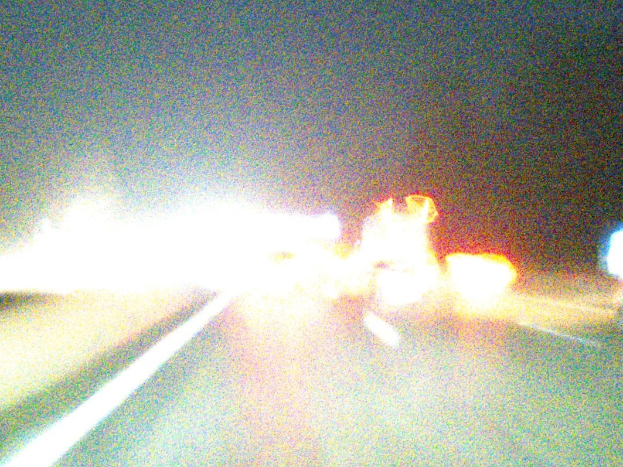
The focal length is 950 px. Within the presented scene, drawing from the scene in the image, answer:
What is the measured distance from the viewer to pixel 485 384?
36.2 ft

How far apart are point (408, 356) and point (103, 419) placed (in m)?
6.53

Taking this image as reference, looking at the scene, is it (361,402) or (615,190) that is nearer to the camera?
(361,402)

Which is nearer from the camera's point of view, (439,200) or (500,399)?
(500,399)

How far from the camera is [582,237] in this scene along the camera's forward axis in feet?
134

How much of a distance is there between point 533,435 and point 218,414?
2.96m

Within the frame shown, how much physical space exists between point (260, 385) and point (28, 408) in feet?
9.08

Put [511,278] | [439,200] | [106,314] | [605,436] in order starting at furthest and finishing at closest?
[439,200], [511,278], [106,314], [605,436]

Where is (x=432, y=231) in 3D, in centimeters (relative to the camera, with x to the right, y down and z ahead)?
(729, -9, 5714)

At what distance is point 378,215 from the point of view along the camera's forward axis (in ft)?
187

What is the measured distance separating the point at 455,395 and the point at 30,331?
491cm

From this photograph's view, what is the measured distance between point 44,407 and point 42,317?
7.49 ft

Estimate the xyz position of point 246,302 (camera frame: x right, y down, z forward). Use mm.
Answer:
(-1975, 2002, 28594)

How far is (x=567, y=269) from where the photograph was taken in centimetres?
4069

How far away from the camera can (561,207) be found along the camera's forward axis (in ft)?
134

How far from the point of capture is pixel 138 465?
6826mm

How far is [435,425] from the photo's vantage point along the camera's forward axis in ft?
27.8

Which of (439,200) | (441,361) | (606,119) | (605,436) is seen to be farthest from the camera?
(439,200)

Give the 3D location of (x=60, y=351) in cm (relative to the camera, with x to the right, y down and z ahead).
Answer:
(-323, 145, 1210)

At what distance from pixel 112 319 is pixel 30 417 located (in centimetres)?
760

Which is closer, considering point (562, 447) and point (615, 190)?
point (562, 447)

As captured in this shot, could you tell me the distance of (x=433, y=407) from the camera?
9598 millimetres

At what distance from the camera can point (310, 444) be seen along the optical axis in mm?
7734
